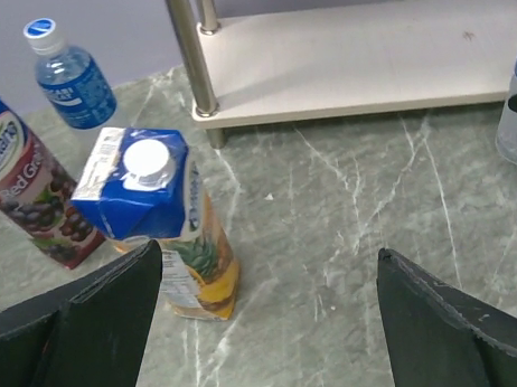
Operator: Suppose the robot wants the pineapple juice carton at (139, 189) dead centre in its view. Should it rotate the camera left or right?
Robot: left
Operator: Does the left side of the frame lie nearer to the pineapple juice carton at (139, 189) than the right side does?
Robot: yes
